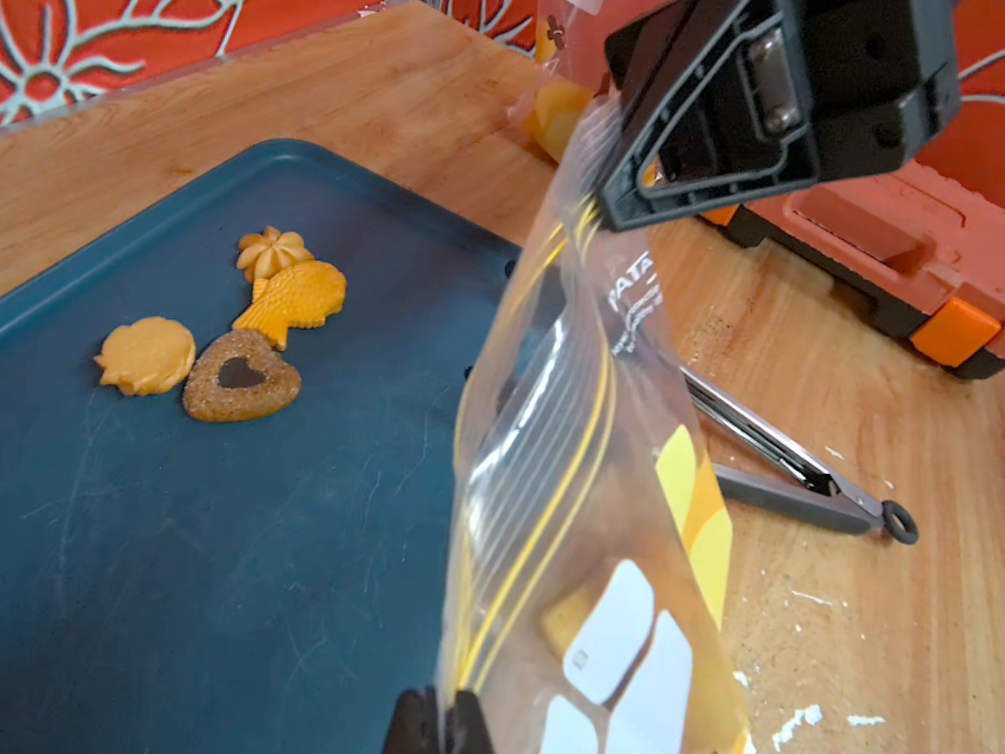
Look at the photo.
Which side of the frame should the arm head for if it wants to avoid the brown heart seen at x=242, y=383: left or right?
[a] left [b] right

[b] right

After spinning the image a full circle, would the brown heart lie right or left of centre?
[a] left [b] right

[a] left

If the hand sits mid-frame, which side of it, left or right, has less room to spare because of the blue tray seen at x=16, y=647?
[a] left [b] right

[a] left

